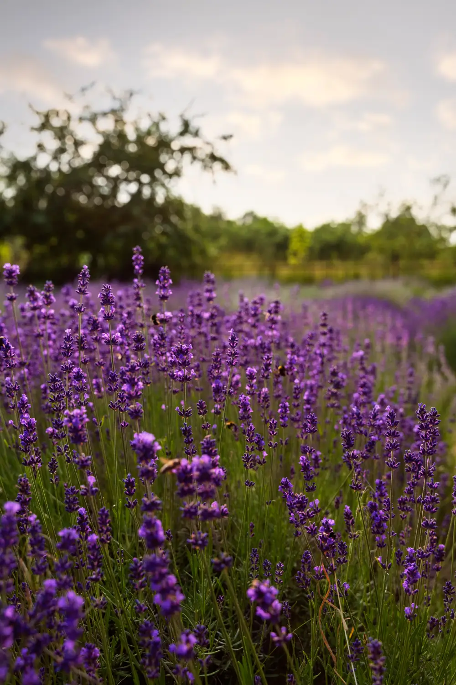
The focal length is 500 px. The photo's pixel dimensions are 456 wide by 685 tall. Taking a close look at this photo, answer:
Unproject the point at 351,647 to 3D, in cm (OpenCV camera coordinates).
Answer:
(52, 127, 211)

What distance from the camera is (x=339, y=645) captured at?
75.6 inches

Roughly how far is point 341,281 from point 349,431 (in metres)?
26.6

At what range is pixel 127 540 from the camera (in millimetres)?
2486

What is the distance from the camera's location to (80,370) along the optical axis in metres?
2.07

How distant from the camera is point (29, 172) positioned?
57.2ft

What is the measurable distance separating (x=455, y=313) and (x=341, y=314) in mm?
3342

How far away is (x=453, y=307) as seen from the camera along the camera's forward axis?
1223 cm

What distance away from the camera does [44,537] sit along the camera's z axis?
143 centimetres

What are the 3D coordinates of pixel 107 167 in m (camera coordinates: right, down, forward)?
(-4.07, -5.88, 16.98)

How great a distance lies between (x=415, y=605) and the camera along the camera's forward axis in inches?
83.0

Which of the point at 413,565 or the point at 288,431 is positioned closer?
the point at 413,565

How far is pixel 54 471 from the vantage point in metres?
2.22

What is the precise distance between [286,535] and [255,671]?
0.72 metres

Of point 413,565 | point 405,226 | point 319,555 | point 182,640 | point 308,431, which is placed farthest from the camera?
point 405,226

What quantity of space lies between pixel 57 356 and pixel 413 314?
972 cm

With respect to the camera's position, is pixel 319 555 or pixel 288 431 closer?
pixel 319 555

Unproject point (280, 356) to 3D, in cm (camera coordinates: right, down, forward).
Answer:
(56, 15, 536)

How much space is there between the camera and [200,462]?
1224mm

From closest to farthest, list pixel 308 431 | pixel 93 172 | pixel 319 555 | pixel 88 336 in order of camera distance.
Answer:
pixel 308 431, pixel 319 555, pixel 88 336, pixel 93 172

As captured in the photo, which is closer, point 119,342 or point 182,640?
point 182,640

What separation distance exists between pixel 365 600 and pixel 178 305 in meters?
7.93

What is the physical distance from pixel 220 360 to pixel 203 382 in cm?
164
